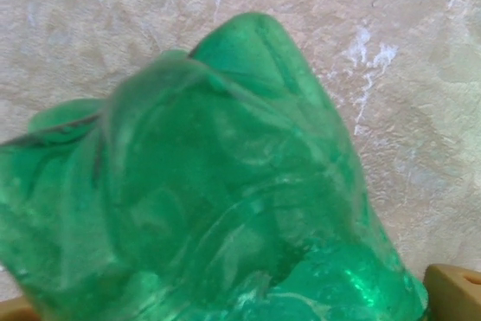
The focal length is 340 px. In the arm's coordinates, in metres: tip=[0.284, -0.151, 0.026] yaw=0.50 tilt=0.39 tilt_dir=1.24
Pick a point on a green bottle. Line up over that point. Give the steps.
Green bottle: pixel (191, 226)
Spot straight below the gripper: (276, 282)
Error right in the image ≈ -0.022 m
Error up in the image ≈ 0.028 m
Image right, in the arm's axes = (cos(yaw), sin(yaw)) = (cos(0.50), sin(0.50)) = (0.878, 0.479)
Image up, in the arm's axes = (-sin(yaw), cos(yaw)) = (-0.479, 0.878)
Move = error right × image right + error up × image up = -0.022 × (0.878, 0.479) + 0.028 × (-0.479, 0.878) = (-0.033, 0.014) m
New position = tip + move = (0.284, -0.151) + (-0.033, 0.014) = (0.251, -0.137) m
Length of the move = √((-0.033)² + 0.014²) = 0.036 m
Lined up before moving (within 0.02 m)? 0.036 ≥ 0.02, so no
